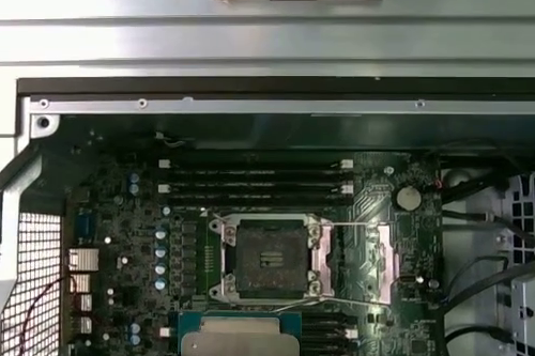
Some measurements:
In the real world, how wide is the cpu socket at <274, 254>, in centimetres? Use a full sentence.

Measured across, the cpu socket at <274, 254> comes to 8.5 centimetres.

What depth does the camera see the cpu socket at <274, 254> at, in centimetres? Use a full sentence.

Measured from the camera, the cpu socket at <274, 254> is 35.2 centimetres away.

